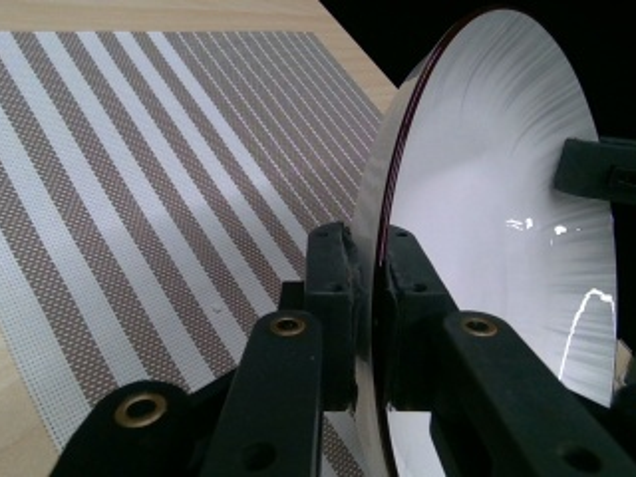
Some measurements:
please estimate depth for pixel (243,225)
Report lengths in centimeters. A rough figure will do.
~24 centimeters.
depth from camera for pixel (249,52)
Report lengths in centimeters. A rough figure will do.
~33 centimeters.
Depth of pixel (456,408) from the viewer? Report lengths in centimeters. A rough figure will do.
~7 centimeters.
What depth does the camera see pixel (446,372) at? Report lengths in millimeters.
~68 millimeters.
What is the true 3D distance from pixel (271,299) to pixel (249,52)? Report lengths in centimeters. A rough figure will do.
~21 centimeters.
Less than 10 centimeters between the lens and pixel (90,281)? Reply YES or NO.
NO.
